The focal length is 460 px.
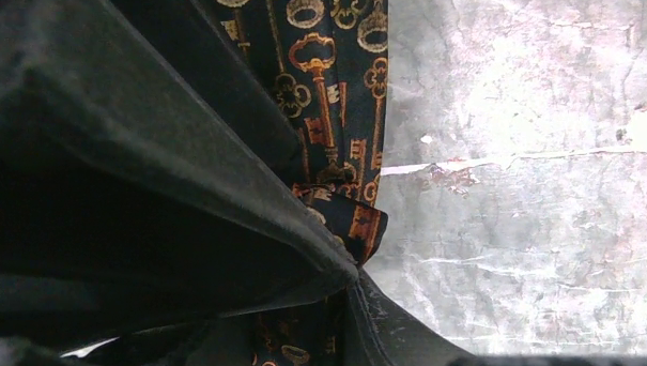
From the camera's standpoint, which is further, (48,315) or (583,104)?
(583,104)

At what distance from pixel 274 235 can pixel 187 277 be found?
17 mm

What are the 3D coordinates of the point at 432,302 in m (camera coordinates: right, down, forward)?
(0.038, 0.041, 0.158)

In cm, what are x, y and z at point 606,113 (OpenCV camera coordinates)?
(8.2, -2.0, 13.4)

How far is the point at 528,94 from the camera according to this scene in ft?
0.433

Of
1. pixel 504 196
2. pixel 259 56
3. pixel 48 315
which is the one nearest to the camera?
pixel 48 315

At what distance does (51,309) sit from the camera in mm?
67

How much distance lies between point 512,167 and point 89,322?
12.0 cm

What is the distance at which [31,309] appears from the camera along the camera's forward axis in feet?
0.214

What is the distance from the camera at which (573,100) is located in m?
0.133

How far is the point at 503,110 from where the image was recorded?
134 millimetres

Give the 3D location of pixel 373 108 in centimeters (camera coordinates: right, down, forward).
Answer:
(1.3, -2.0, 12.6)

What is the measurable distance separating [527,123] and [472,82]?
0.070ft

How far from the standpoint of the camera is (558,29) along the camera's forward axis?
12.6 cm

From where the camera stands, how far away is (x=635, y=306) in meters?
0.160

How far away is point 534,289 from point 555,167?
0.044 metres

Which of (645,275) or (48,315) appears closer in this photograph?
(48,315)

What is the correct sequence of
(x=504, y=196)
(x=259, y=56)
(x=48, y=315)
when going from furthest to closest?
(x=504, y=196), (x=259, y=56), (x=48, y=315)

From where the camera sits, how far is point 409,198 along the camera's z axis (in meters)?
0.144

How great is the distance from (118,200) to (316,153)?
7.7cm

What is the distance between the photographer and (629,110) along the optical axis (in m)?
0.134

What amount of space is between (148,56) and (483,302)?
0.463 ft
